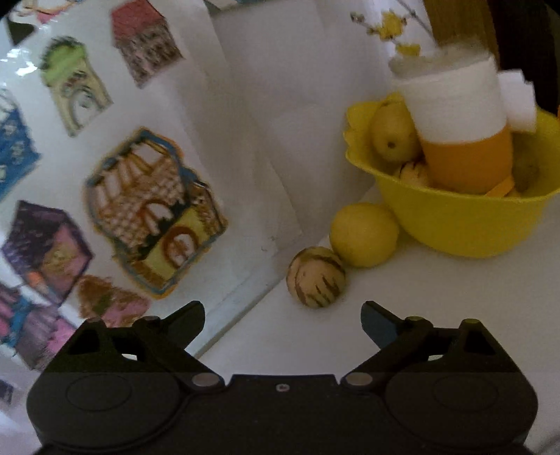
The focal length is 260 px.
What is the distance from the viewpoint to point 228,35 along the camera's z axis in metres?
0.140

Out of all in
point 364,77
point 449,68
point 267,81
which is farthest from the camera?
point 364,77

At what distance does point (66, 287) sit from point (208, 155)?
0.445 ft

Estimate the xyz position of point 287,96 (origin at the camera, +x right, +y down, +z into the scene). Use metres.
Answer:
(0.003, -0.117, 0.188)

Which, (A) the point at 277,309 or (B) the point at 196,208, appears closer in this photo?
(B) the point at 196,208

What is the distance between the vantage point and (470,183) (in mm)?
151

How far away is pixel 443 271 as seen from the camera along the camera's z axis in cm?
18.9

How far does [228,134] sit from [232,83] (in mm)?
38

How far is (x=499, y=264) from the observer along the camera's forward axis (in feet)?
0.543

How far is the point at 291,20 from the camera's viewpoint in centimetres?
15.9

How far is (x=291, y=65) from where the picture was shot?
7.03 inches

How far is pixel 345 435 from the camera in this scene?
0.121ft

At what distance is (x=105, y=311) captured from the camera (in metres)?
0.152

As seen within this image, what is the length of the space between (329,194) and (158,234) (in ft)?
0.536

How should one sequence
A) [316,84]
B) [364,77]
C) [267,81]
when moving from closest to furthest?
[267,81] → [316,84] → [364,77]

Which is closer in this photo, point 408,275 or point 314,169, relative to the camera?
point 408,275

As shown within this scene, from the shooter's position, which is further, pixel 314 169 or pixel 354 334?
pixel 314 169

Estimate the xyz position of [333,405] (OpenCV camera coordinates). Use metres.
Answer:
(0.010, 0.033, 0.045)

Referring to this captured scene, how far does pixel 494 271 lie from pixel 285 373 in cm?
19.3

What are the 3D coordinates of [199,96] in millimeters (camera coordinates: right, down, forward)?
(-55, -95, 147)

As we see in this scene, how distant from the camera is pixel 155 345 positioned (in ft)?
0.213

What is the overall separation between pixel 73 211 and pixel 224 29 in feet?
0.519

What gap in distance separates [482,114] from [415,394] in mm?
165
